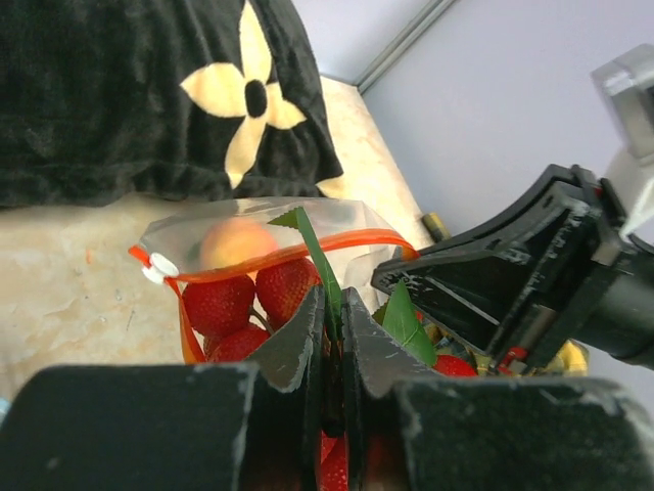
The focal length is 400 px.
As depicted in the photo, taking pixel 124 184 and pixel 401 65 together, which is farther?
pixel 401 65

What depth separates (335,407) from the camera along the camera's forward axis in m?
0.117

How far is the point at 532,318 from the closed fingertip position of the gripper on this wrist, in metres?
0.108

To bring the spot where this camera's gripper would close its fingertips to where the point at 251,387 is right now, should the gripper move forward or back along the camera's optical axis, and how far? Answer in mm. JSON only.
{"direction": "back", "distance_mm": 116}

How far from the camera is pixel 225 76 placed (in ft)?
1.114

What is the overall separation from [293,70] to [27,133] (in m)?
0.256

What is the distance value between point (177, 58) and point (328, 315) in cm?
27.2

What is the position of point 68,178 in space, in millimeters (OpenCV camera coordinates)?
(-200, -51, 299)

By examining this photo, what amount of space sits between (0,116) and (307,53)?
30.9 cm

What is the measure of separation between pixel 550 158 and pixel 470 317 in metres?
0.593

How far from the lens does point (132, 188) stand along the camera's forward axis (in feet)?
1.163

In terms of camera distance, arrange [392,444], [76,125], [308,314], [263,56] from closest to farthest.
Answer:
[392,444] < [308,314] < [76,125] < [263,56]

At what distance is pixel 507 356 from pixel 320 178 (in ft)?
1.102

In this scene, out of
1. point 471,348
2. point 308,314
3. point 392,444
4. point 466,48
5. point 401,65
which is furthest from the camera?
point 401,65

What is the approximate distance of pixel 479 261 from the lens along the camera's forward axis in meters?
0.210

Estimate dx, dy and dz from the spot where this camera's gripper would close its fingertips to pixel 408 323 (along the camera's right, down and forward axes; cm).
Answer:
(3.3, 1.5, 2.7)

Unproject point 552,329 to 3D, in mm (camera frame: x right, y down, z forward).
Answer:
(106, 40, 190)

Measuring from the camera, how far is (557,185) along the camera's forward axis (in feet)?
0.599

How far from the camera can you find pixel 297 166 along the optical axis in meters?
0.457

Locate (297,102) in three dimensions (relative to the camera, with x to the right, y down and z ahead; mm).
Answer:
(-37, -154, 429)

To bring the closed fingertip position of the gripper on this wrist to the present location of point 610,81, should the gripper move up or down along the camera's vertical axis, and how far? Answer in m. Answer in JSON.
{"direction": "up", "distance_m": 0.085}

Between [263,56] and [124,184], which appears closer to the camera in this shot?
[124,184]

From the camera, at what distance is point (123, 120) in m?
0.294

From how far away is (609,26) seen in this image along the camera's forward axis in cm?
62.2

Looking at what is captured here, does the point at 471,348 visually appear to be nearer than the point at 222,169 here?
Yes

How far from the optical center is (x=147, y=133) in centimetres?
31.6

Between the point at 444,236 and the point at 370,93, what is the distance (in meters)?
0.398
